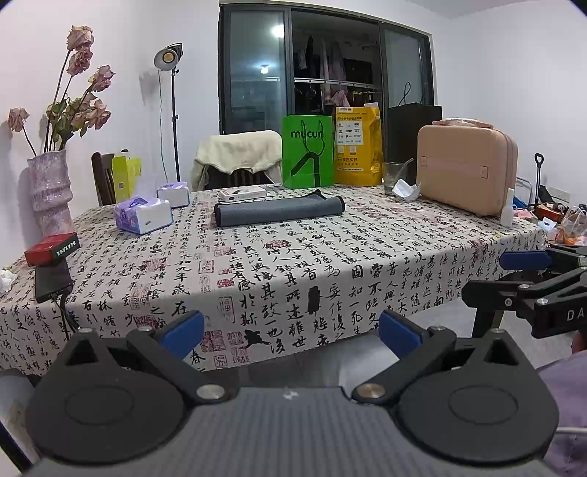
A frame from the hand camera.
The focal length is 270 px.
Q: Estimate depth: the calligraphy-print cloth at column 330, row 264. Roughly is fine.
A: 389 mm
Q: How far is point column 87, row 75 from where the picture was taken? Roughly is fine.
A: 766 mm
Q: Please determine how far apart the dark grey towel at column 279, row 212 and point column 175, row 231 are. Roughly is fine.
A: 232 mm
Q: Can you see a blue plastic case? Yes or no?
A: no
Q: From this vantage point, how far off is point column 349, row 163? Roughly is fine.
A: 1000 mm
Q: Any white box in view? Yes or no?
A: yes
